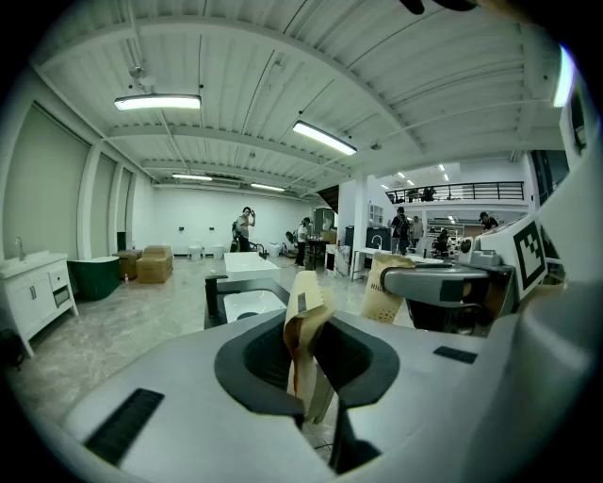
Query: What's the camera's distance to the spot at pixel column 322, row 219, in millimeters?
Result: Close to 5825 millimeters.
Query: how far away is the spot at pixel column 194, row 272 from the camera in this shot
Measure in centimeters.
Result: That's 336.7 centimeters.
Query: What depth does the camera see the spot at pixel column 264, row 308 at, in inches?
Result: Roughly 31.7 inches from the viewpoint.
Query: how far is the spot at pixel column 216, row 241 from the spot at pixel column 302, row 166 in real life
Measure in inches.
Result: Best guess: 166.4 inches.
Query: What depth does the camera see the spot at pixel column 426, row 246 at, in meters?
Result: I'd estimate 3.109 meters.
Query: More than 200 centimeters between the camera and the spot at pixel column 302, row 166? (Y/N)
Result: Y
